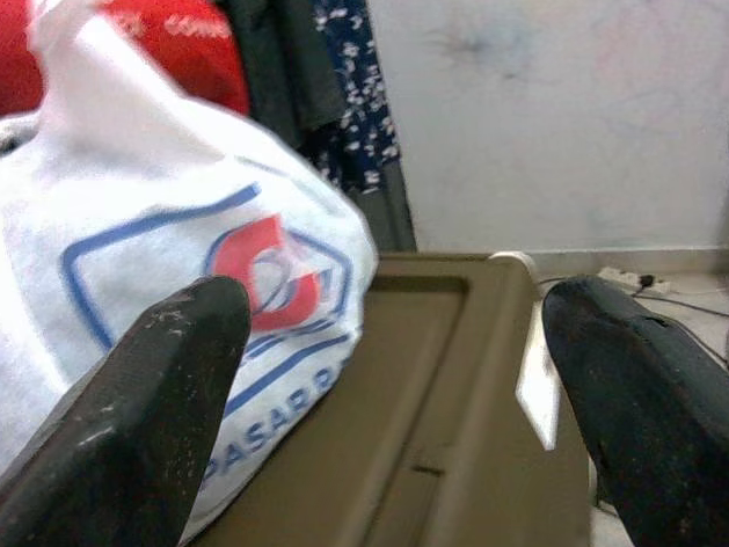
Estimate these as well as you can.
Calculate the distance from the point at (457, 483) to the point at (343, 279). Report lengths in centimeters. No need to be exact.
Close to 14 centimeters.
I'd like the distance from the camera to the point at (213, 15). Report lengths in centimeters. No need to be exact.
Looks like 36 centimeters.
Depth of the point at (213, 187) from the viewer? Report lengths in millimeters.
It's 208 millimeters away.
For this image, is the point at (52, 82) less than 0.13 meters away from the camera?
no
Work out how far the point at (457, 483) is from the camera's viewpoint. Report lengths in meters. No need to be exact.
Estimated at 0.21 meters.
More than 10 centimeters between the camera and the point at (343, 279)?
yes
